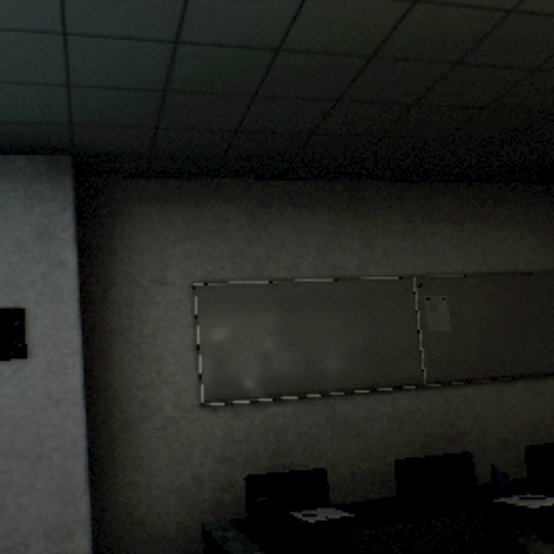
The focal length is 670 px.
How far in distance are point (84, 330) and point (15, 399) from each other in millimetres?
742

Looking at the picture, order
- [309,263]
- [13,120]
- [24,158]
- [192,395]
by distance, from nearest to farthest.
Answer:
[13,120] < [24,158] < [192,395] < [309,263]

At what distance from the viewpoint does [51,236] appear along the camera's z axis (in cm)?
443

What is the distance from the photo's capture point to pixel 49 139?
4279mm

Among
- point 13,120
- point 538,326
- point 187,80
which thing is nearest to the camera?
point 187,80

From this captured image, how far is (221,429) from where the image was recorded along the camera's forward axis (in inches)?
191

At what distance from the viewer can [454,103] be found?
419 cm

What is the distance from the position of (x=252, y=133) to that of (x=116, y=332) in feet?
5.55

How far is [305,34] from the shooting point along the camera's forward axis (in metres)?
3.29

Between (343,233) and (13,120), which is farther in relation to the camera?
(343,233)

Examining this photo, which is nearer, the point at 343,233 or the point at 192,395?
the point at 192,395

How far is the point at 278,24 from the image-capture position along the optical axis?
3.19 m

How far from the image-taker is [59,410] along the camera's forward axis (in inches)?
166

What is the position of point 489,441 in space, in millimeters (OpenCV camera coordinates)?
(1770, 1373, 5391)

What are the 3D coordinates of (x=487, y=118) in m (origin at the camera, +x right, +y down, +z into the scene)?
(1.40, -1.03, 4.46)

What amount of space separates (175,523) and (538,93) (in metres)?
3.71

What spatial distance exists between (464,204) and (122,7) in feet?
11.9

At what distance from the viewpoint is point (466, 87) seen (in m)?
3.98

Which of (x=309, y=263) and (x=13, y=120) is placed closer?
(x=13, y=120)

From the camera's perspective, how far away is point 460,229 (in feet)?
18.7

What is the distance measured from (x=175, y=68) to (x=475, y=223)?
321 centimetres

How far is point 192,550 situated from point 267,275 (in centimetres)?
208

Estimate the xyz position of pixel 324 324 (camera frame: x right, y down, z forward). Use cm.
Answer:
(38, 38, 519)
